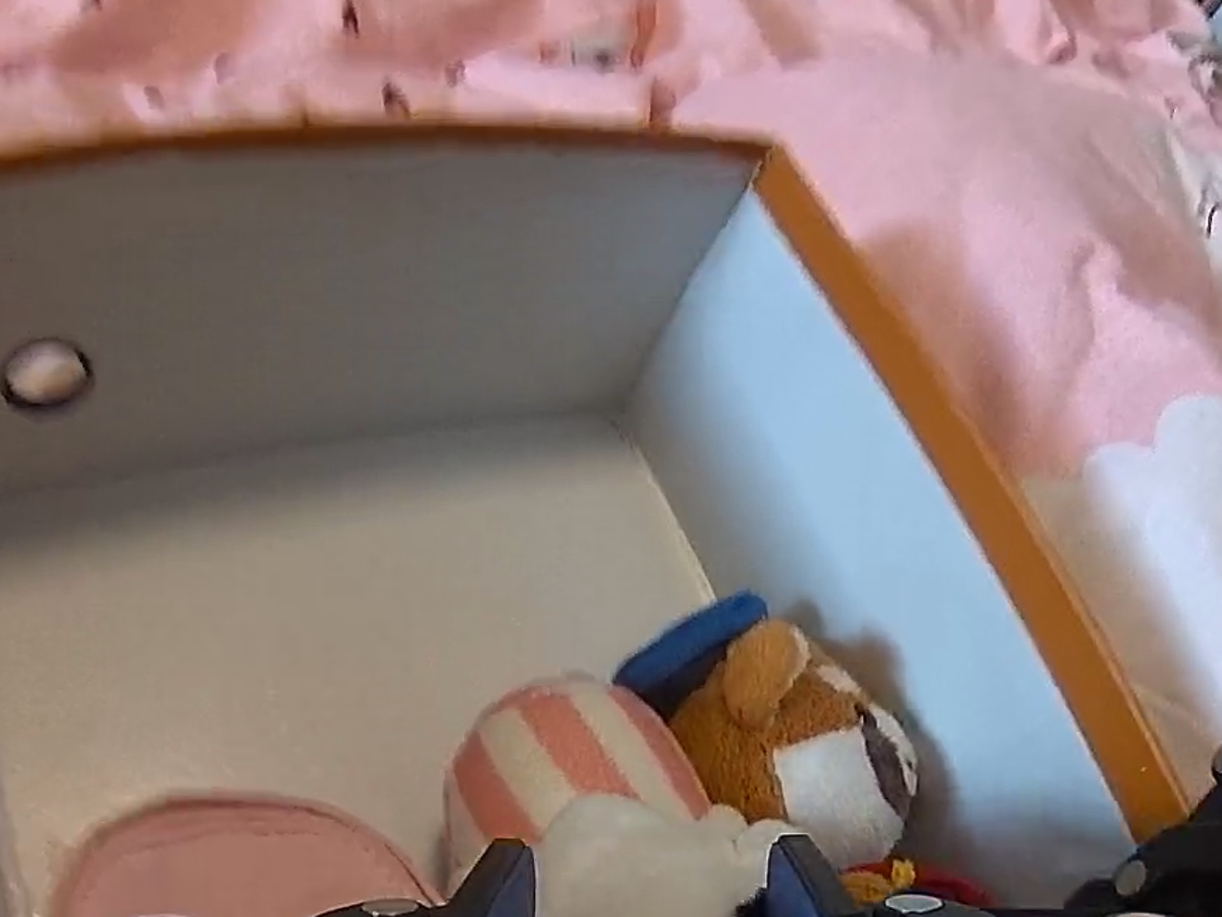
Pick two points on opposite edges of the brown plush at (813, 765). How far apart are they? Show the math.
True size ~ 5.7 cm
Edges: (711, 673), (897, 842)
Size in the image = sqrt((897 - 711)**2 + (842 - 673)**2) = 251 px
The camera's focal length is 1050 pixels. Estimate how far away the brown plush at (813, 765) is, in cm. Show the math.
Distance from the camera = focal length * true size / size in the image = 1050 * 5.7 / 251 = 23.8 cm
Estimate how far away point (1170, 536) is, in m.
0.252
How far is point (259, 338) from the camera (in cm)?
24.2
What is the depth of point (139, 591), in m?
0.246
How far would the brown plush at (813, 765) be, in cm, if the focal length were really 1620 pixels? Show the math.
Distance from the camera = focal length * true size / size in the image = 1620 * 5.7 / 251 = 36.8 cm
